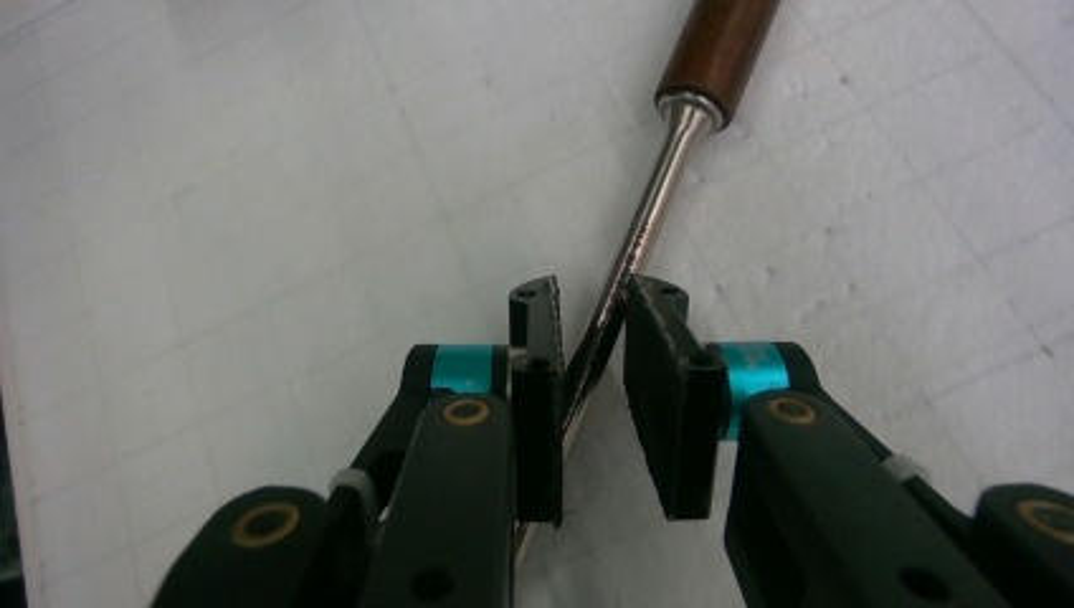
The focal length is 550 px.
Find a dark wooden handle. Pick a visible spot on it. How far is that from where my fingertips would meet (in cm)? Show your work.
Where the fingertips would meet: at (581, 334), depth ≈ 11.2 cm
Dark wooden handle: at (725, 31), depth ≈ 11.5 cm
Ahead = object depth - fingertip depth = 11.5 - 11.2 = 0.3 cm
Right of the fingertips ≈ 3.1 cm
Down from the fingertips ≈ -6.3 cm
Total distance = sqrt(ahead^2 + right^2 + down^2) = sqrt(0.3^2 + 3.1^2 + (-6.3)^2) = 7.0 cm
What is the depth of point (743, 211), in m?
0.119
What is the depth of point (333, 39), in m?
0.149
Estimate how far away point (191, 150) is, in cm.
14.8
